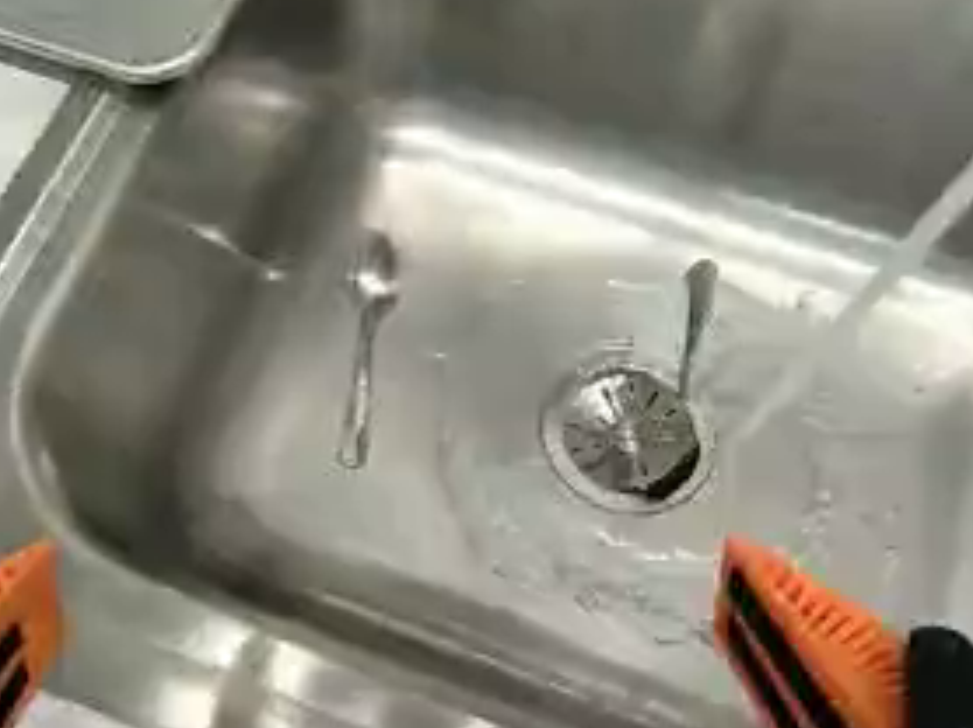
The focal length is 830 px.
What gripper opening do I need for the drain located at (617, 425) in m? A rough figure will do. Roughly 0.10 m.
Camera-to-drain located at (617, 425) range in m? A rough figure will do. 0.54 m.
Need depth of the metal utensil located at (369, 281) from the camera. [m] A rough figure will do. The depth is 0.56 m.
